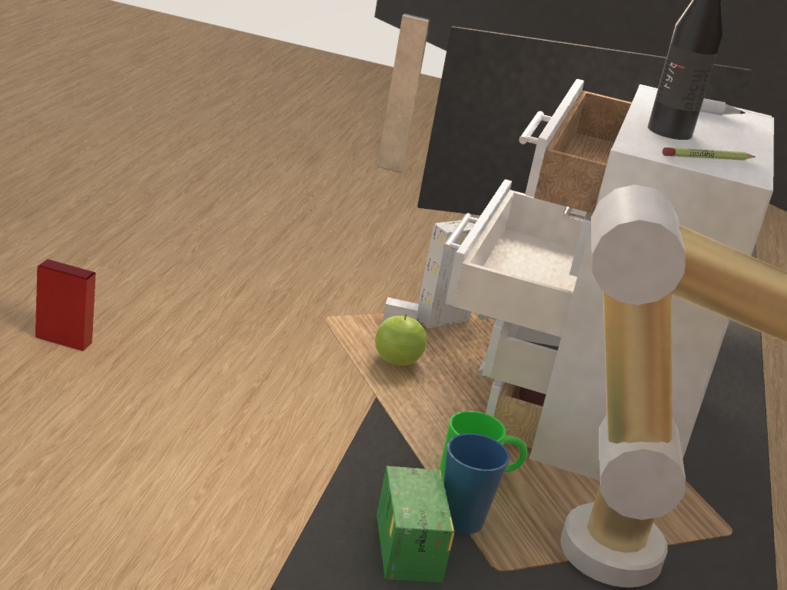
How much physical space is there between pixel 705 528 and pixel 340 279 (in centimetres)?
240.0

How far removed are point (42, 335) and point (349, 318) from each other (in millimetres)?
1573

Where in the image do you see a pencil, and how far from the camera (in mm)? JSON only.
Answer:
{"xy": [706, 154], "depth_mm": 1459}

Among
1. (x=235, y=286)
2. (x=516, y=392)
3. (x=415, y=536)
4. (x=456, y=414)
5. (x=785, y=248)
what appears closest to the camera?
(x=415, y=536)

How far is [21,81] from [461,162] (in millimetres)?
3580

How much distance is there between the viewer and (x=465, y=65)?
6.313 ft

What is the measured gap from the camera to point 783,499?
3.122m

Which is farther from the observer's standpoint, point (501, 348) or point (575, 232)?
point (575, 232)

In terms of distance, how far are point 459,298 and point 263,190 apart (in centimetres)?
292.2

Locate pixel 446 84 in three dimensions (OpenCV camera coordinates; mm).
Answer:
(88, -350, 1937)

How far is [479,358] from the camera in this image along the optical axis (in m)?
1.874

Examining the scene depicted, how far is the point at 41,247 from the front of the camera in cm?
370.8

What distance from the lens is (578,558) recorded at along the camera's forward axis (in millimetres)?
1430

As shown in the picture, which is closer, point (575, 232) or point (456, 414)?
point (456, 414)

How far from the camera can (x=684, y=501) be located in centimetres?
161.0

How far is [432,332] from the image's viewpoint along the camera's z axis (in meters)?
1.926

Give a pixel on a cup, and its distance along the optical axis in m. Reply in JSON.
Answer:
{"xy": [472, 482], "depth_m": 1.418}

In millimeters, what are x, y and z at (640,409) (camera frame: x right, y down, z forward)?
(284, 131, 1338)

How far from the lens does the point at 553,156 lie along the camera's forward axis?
4.823 feet
